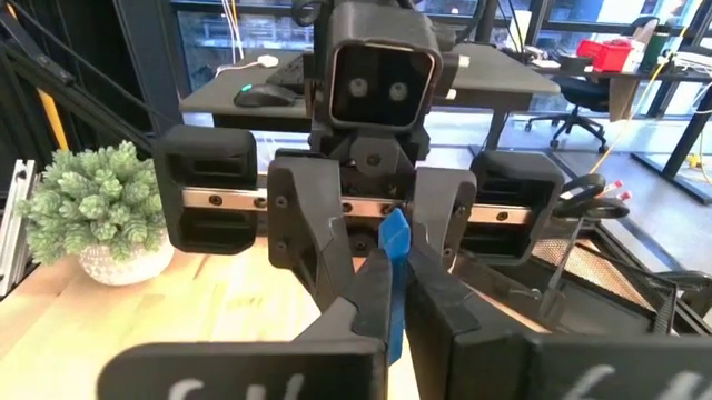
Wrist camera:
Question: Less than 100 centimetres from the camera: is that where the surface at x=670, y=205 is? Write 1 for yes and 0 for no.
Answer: 0

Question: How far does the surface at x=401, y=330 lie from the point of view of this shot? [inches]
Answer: Looks like 3.7 inches.

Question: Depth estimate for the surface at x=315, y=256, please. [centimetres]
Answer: Looks like 15.5 centimetres.

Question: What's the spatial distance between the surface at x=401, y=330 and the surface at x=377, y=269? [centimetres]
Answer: Just about 1.9 centimetres.

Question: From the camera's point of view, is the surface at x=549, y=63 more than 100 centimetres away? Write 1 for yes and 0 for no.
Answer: 1

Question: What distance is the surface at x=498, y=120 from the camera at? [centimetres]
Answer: Approximately 241.6 centimetres.

